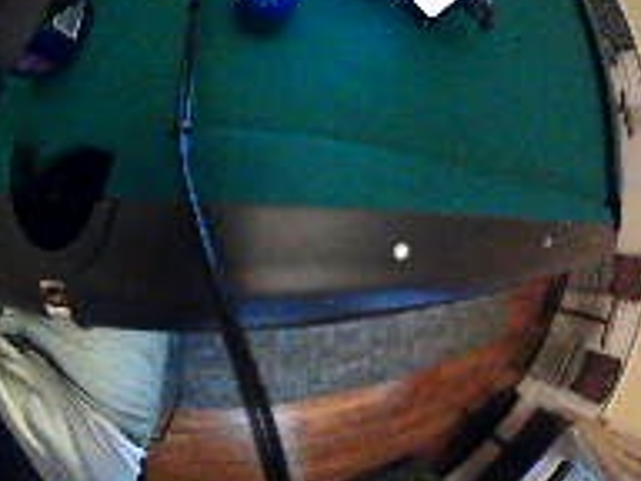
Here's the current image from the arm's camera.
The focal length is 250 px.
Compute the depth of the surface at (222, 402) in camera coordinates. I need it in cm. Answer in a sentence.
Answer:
Seen from the camera, the surface at (222, 402) lies at a depth of 119 centimeters.
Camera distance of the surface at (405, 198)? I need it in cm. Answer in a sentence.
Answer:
In camera coordinates, the surface at (405, 198) has a depth of 22 centimeters.
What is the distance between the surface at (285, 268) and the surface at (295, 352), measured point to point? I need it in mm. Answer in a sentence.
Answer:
Between the surface at (285, 268) and the surface at (295, 352), the distance is 1301 millimeters.
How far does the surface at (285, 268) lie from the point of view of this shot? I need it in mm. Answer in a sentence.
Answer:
The surface at (285, 268) sits 199 millimeters from the camera.
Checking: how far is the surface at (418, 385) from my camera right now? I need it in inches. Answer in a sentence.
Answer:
Measured from the camera, the surface at (418, 385) is 62 inches away.
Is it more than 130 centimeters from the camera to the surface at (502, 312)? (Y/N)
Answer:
Y.
